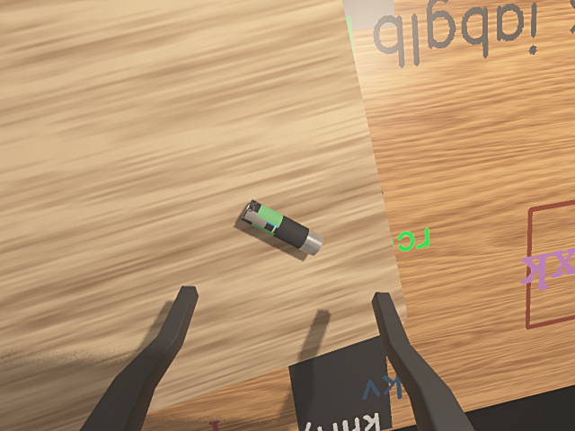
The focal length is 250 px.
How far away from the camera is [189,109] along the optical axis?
0.480 ft

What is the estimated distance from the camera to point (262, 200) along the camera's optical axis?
0.159 meters

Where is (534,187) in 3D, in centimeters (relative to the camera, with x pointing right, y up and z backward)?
(17.7, 2.0, -18.2)

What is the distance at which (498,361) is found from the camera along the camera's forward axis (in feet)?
0.668

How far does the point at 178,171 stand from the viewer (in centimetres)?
15.1

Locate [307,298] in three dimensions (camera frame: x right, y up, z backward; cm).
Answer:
(1.4, -5.7, -17.4)

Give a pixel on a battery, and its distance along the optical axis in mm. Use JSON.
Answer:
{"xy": [282, 227], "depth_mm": 149}

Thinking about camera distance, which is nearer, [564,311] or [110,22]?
[110,22]

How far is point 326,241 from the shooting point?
6.63 inches

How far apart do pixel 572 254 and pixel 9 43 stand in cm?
38.7

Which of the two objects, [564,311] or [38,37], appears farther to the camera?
[564,311]

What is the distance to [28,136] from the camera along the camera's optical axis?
5.48 inches

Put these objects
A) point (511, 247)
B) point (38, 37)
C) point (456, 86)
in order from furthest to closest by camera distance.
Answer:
1. point (511, 247)
2. point (456, 86)
3. point (38, 37)

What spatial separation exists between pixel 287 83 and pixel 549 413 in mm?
785

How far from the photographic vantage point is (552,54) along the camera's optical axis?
168 millimetres

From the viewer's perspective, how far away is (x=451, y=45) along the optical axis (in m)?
0.160

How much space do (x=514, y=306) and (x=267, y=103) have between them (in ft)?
0.776

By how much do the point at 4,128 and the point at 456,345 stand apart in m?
0.325
